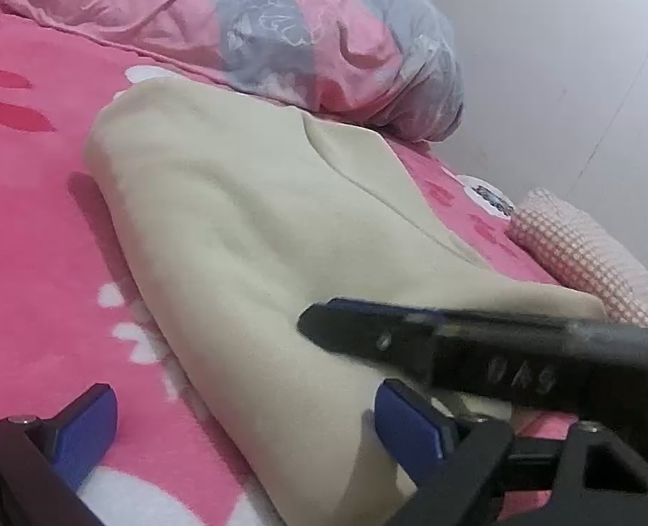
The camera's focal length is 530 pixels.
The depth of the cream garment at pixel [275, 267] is 0.22 m.
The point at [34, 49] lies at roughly 0.43 m from the camera.
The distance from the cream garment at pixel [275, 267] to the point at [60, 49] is 0.41 m.
